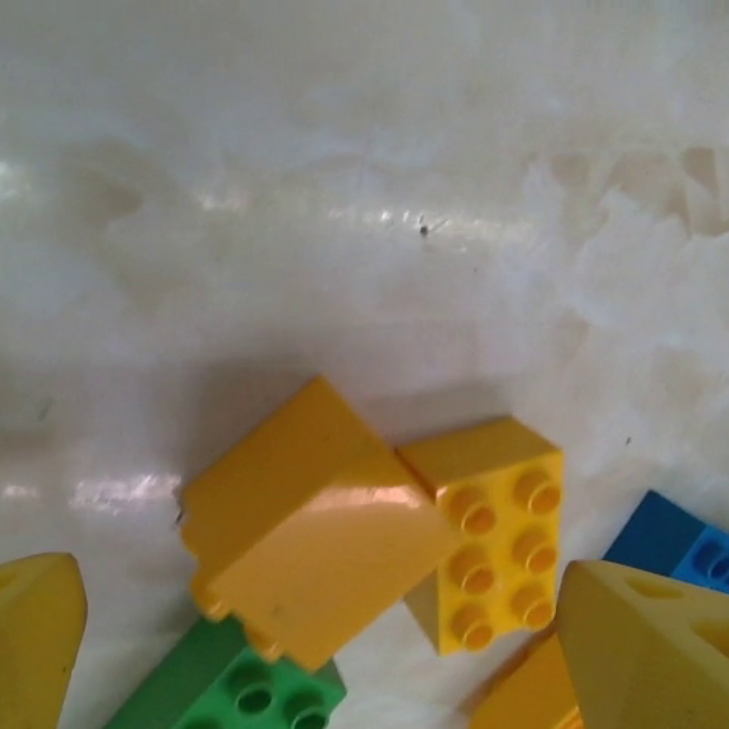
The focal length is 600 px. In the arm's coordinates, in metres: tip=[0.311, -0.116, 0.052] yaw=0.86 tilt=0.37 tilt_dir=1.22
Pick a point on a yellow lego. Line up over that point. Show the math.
Yellow lego: at (312, 530)
Spot straight below the gripper: (304, 555)
Offset right in the image: about 0.001 m
Offset up in the image: about 0.005 m
Image right, in the arm's axes = (cos(yaw), sin(yaw)) = (cos(0.86), sin(0.86)) = (0.652, 0.758)
Image up, in the arm's axes = (-sin(yaw), cos(yaw)) = (-0.758, 0.652)
Move = offset right * image right + offset up * image up = 0.001 * (0.652, 0.758) + 0.005 * (-0.758, 0.652) = (-0.003, 0.004) m
New position = tip + move = (0.311, -0.116) + (-0.003, 0.004) = (0.308, -0.112) m
Distance to move = sqrt((-0.003)^2 + 0.004^2) = 0.005 m
Lined up before the move (within 0.02 m)? 0.005 < 0.02, so yes
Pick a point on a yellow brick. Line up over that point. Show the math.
Yellow brick: at (494, 474)
Spot straight below the gripper: (304, 555)
Offset right in the image: about 0.046 m
Offset up in the image: about 0.002 m
Image right, in the arm's axes = (cos(yaw), sin(yaw)) = (cos(0.86), sin(0.86)) = (0.652, 0.758)
Image up, in the arm's axes = (-sin(yaw), cos(yaw)) = (-0.758, 0.652)
Move = offset right * image right + offset up * image up = 0.046 * (0.652, 0.758) + 0.002 * (-0.758, 0.652) = (0.028, 0.036) m
New position = tip + move = (0.311, -0.116) + (0.028, 0.036) = (0.339, -0.080) m
Distance to move = sqrt(0.028^2 + 0.036^2) = 0.046 m
Lined up before the move (within 0.02 m)? 0.046 >= 0.02, so no
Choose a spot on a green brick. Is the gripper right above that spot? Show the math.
Green brick: at (210, 684)
Spot straight below the gripper: (304, 555)
Offset right in the image: about -0.016 m
Offset up in the image: about -0.036 m
Image right, in the arm's axes = (cos(yaw), sin(yaw)) = (cos(0.86), sin(0.86)) = (0.652, 0.758)
Image up, in the arm's axes = (-sin(yaw), cos(yaw)) = (-0.758, 0.652)
Move = offset right * image right + offset up * image up = -0.016 * (0.652, 0.758) + (-0.036) * (-0.758, 0.652) = (0.017, -0.036) m
New position = tip + move = (0.311, -0.116) + (0.017, -0.036) = (0.328, -0.152) m
Distance to move = sqrt(0.017^2 + (-0.036)^2) = 0.040 m
Lined up (within 0.02 m)? 0.040 >= 0.02, so no
